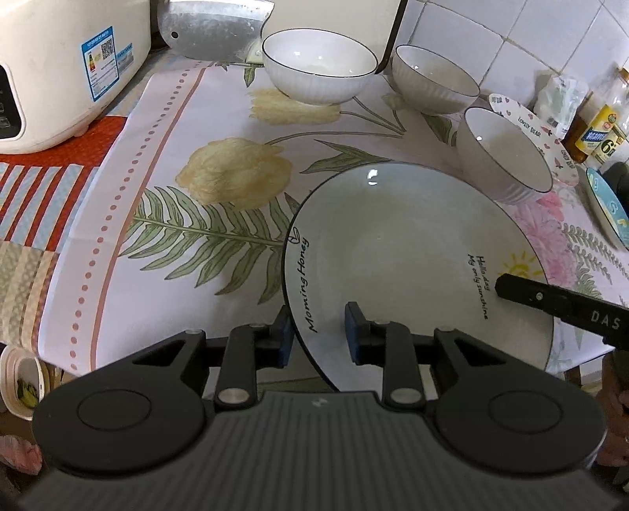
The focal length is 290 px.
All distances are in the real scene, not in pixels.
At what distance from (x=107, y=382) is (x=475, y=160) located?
0.939 ft

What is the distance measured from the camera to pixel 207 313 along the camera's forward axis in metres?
0.170

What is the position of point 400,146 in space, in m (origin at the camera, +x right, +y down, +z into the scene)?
(0.085, -0.100, 0.283)

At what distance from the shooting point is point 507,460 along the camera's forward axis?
0.035 metres

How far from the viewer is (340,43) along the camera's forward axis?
28.2 cm

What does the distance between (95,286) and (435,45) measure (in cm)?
51.5

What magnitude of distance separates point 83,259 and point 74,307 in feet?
0.120

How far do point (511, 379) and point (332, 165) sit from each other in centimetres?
22.1

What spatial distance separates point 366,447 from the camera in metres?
0.046

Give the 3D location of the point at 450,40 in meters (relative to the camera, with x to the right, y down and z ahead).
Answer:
(0.207, -0.316, 0.341)

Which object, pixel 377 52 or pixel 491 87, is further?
pixel 491 87

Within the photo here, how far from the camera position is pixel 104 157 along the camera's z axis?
0.210 metres

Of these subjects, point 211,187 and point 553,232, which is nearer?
point 211,187

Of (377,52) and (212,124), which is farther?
(377,52)

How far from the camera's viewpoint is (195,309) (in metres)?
0.170

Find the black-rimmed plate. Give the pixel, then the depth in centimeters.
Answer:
(413, 252), 20.2 centimeters

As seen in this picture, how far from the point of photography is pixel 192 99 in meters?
0.259

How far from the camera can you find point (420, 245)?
205 millimetres
